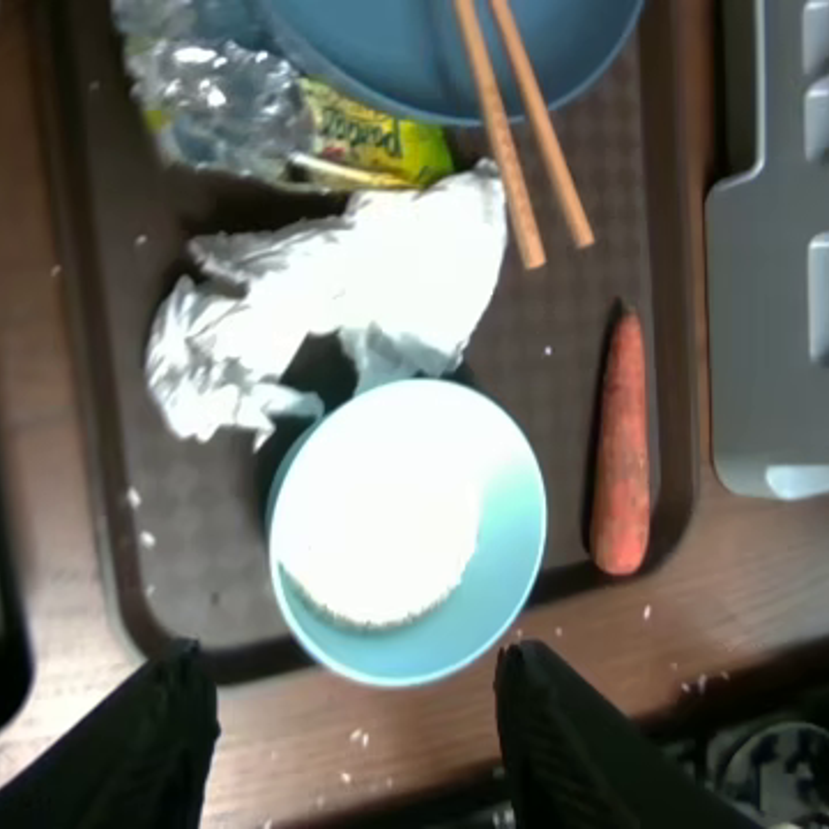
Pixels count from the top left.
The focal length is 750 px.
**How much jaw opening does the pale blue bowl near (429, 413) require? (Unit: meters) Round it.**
~0.11 m

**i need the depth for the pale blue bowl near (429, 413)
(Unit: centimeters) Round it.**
~31 cm

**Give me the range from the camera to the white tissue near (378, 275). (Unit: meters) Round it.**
~0.31 m

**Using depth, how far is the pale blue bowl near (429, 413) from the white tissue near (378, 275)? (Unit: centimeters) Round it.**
~6 cm

